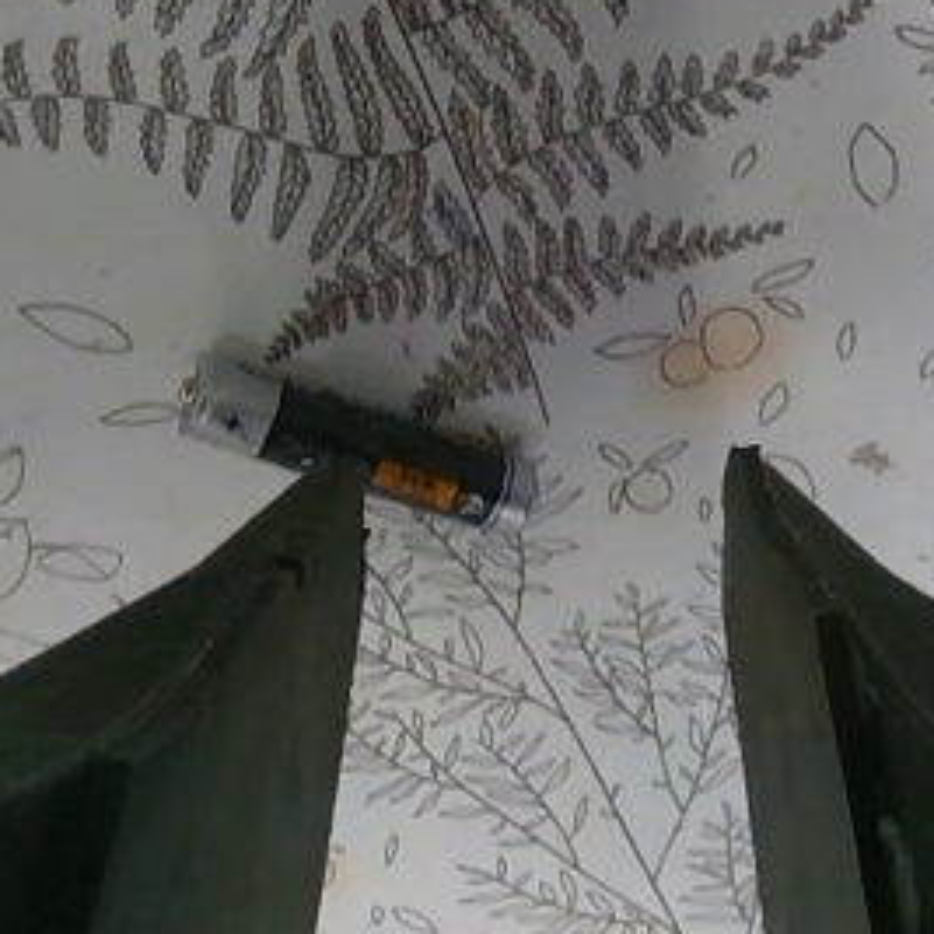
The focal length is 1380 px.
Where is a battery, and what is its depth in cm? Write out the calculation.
Pixel: (246, 411)
Endpoints: (183, 388), (531, 504)
Size in pixels = sqrt((531 - 183)^2 + (504 - 388)^2) = 367 px
Real size ≈ 4.3 cm
Distance = focal length * real size / size in pixels = 1380 * 4.3 / 367 = 16.2 cm
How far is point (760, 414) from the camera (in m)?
0.174
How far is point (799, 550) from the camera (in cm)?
11.1
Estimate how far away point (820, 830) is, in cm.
9.2
